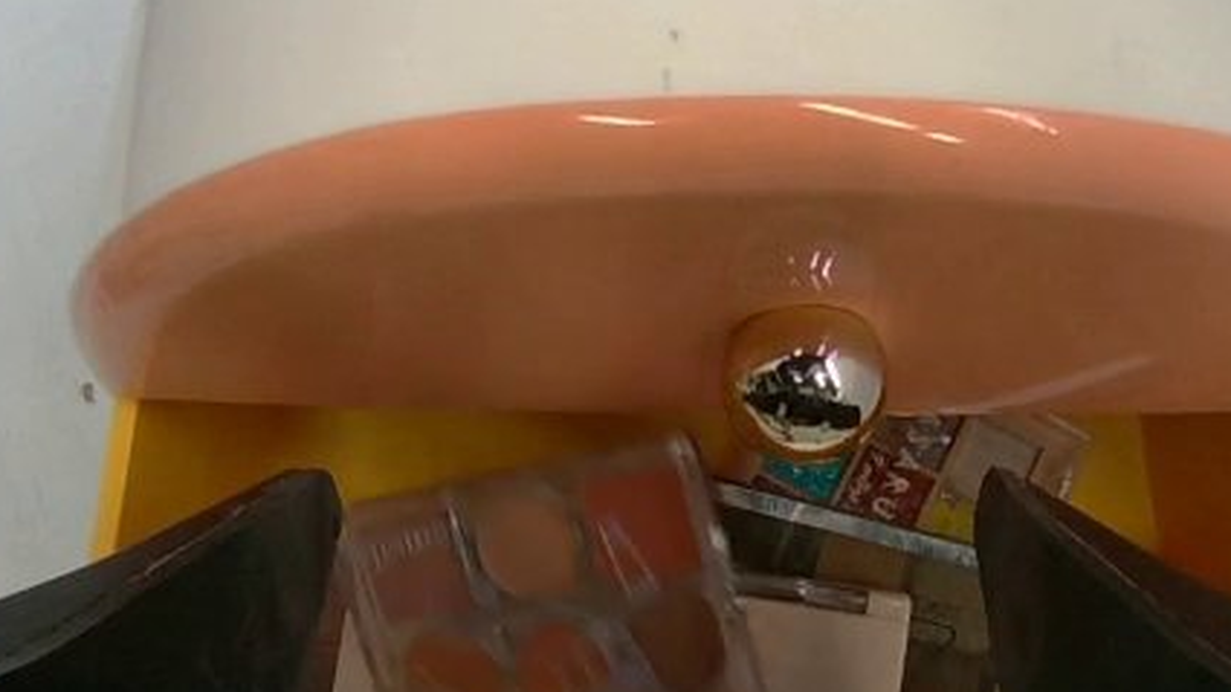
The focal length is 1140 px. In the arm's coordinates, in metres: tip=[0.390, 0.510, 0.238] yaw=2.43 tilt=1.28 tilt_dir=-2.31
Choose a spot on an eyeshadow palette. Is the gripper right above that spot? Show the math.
Eyeshadow palette: at (554, 650)
Spot straight below the gripper: (635, 592)
Offset right in the picture ≈ -0.014 m
Offset up in the picture ≈ -0.010 m
Picture right, in the arm's axes = (cos(yaw), sin(yaw)) = (cos(2.43), sin(2.43)) = (-0.757, 0.653)
Picture up, in the arm's axes = (-sin(yaw), cos(yaw)) = (-0.653, -0.757)
Move = offset right · picture right + offset up · picture up = -0.014 · (-0.757, 0.653) + (-0.010) · (-0.653, -0.757) = (0.017, -0.002) m
New position = tip + move = (0.390, 0.510) + (0.017, -0.002) = (0.407, 0.508) m
Length of the move = √(0.017² + (-0.002)²) = 0.017 m
Lined up (within 0.02 m)? 0.017 < 0.02, so yes
